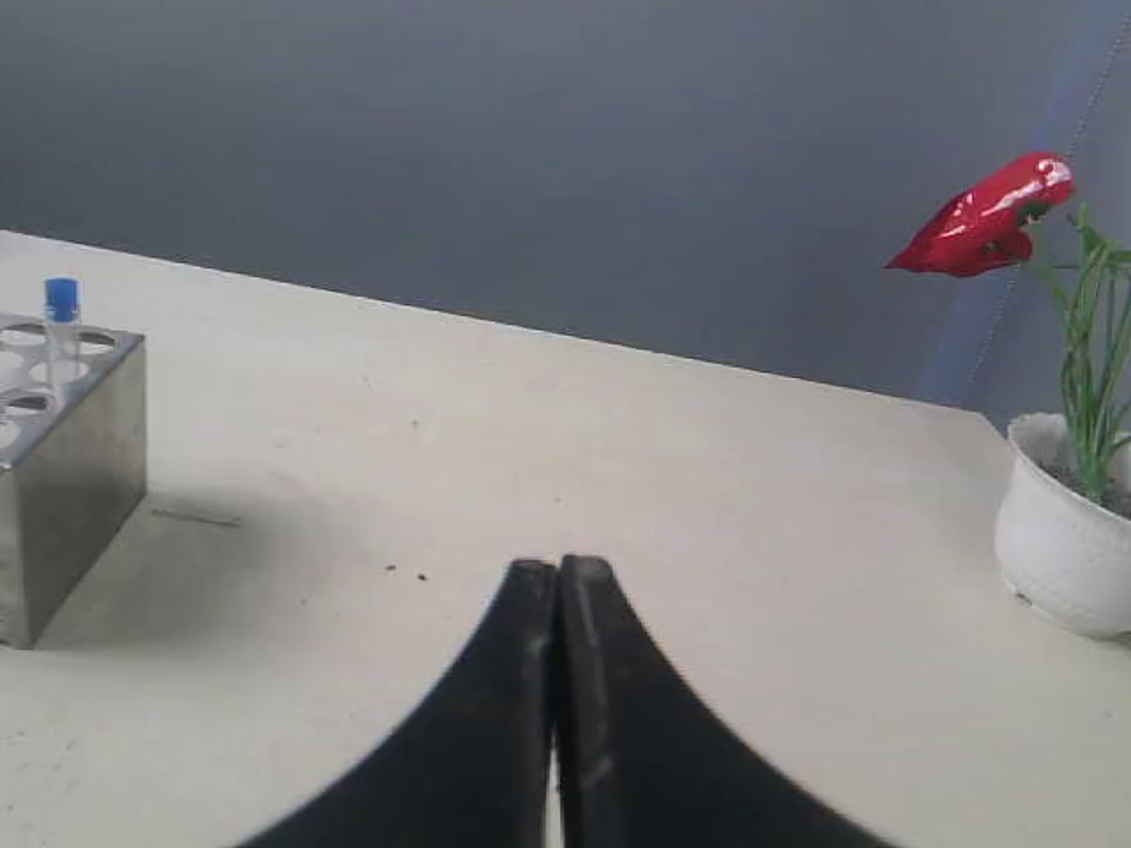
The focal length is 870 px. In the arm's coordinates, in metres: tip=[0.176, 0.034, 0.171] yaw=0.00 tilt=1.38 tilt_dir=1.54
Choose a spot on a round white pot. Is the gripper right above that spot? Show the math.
Round white pot: pixel (1061, 566)
Spot straight below the gripper: below the picture
Gap right in the picture ≈ 0.301 m
Gap up in the picture ≈ 0.260 m
Picture right, in the arm's axes = (cos(yaw), sin(yaw)) = (cos(0.00), sin(0.00)) = (1.000, 0.000)
Picture up, in the arm's axes = (-sin(yaw), cos(yaw)) = (0.000, 1.000)
Move = gap right × picture right + gap up × picture up = 0.301 × (1.000, 0.000) + 0.260 × (0.000, 1.000) = (0.301, 0.260) m
Goal = tip + move = (0.176, 0.034) + (0.301, 0.260) = (0.477, 0.294) m
Length of the move = √(0.301² + 0.260²) = 0.398 m
Lined up (within 0.02 m)? 0.398 ≥ 0.02, so no
